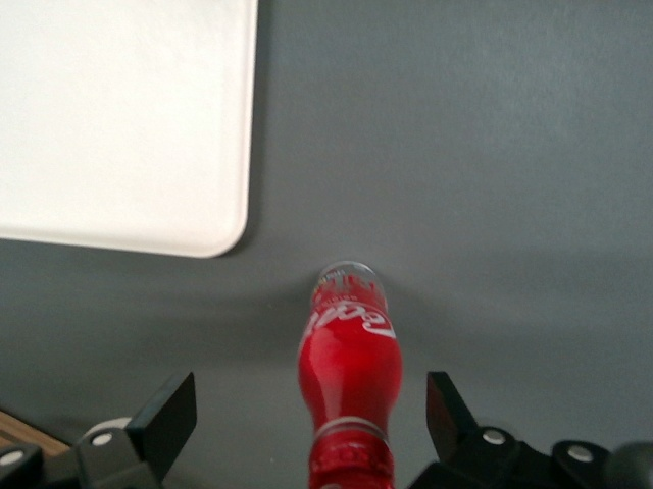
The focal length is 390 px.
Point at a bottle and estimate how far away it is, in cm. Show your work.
Pixel: (350, 356)
Edges: (299, 375), (401, 375)
Size in pixels = 401 − 299 = 102 px
True size ≈ 4.6 cm
Distance = focal length × true size ÷ size in pixels = 390 × 4.6 ÷ 102 = 17.6 cm
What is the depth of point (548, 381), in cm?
31.4
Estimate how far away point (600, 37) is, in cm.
26.1
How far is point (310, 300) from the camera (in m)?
0.299
